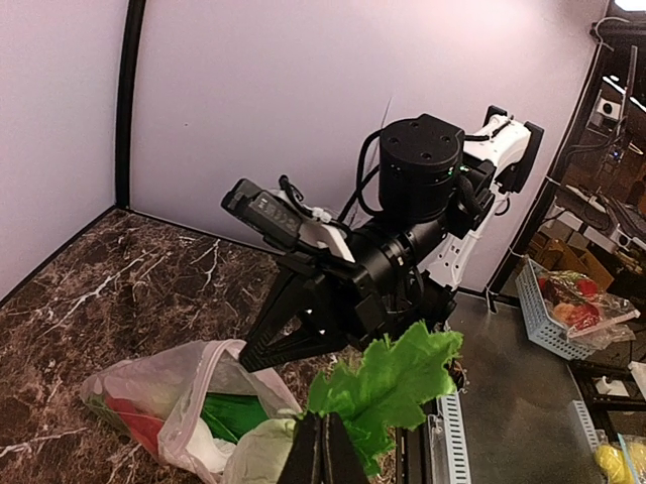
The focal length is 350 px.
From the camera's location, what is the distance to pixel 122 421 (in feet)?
1.111

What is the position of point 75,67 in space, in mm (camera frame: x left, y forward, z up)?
(472, 508, 348)

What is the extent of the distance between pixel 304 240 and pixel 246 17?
0.593 meters

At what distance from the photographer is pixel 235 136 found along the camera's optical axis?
73.5cm

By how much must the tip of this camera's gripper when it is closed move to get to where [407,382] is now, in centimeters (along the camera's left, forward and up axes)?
(-2.7, 0.8, 1.0)

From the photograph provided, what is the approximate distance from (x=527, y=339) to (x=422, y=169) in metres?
0.745

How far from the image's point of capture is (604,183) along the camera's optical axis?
59.5 centimetres

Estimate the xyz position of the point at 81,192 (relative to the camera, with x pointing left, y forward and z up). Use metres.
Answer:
(0.537, 0.668, 0.118)

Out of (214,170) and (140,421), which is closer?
(140,421)

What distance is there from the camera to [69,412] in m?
0.349

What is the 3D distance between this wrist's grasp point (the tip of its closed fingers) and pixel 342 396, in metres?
0.012

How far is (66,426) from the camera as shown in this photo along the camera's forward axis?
33.2cm

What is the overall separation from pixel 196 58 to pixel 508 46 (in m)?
0.659

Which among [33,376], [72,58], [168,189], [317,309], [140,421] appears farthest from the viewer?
[168,189]

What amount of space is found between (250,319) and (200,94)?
0.497m

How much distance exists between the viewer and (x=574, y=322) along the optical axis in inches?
24.32

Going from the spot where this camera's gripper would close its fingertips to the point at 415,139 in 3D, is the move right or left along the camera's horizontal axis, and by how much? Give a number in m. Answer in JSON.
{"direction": "right", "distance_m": 0.069}

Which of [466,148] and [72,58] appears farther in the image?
[72,58]

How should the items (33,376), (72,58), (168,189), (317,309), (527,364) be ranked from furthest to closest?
(168,189) → (527,364) → (72,58) → (33,376) → (317,309)

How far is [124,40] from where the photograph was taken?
24.37 inches

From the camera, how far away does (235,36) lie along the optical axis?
24.52 inches

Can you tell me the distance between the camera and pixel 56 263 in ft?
1.843

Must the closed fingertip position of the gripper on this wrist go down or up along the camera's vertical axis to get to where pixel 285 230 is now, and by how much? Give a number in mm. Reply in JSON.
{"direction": "up", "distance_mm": 62}

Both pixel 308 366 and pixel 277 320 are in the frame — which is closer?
pixel 277 320

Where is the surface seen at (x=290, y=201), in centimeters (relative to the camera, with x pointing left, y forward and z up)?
(1.6, 22.5, 2.8)

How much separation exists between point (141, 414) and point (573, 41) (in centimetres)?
99.1

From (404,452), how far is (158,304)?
47.6cm
